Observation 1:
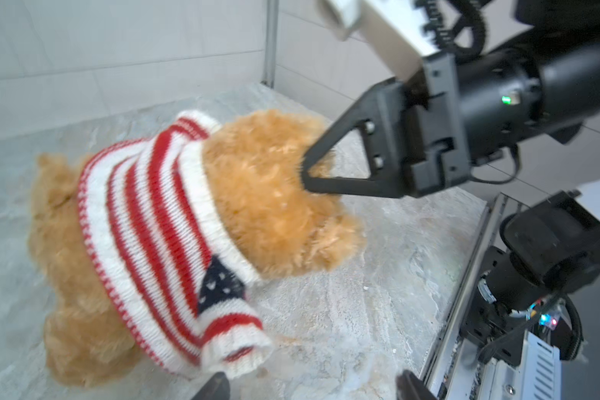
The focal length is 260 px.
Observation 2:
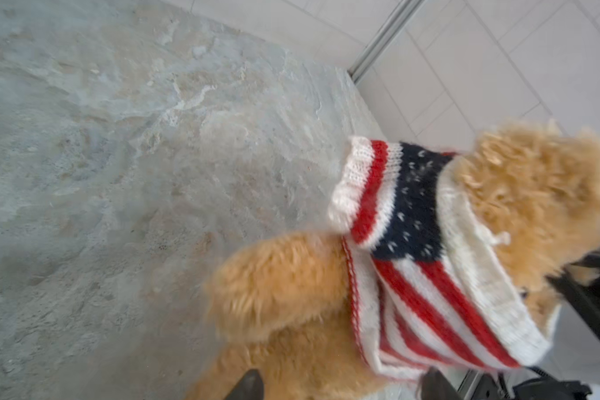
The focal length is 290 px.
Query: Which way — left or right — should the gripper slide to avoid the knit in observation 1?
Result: right
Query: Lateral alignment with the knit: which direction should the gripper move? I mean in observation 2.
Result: right
